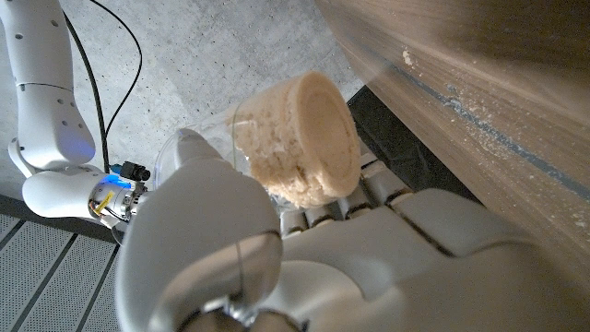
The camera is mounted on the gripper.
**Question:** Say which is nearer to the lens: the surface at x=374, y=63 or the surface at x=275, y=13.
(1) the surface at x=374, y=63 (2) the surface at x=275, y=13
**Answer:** 1

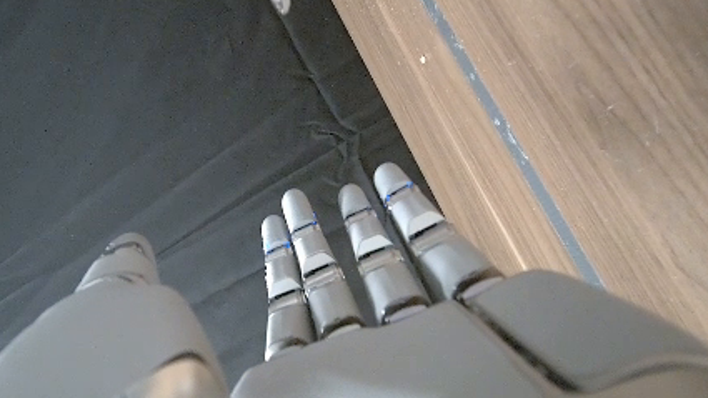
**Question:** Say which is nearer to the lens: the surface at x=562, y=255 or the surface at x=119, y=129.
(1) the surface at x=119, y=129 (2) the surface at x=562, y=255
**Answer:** 2

